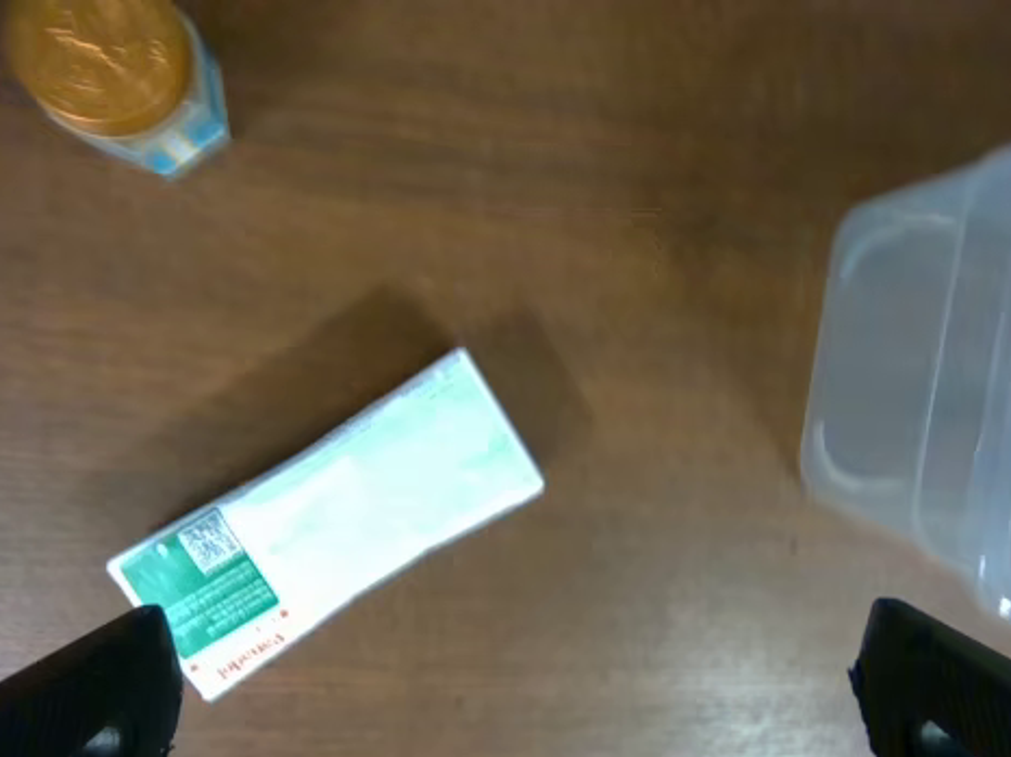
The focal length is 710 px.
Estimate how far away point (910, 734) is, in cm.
8.4
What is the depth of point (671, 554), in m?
0.26
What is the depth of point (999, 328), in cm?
17.3
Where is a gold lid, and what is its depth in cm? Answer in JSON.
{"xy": [96, 50], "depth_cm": 16.5}
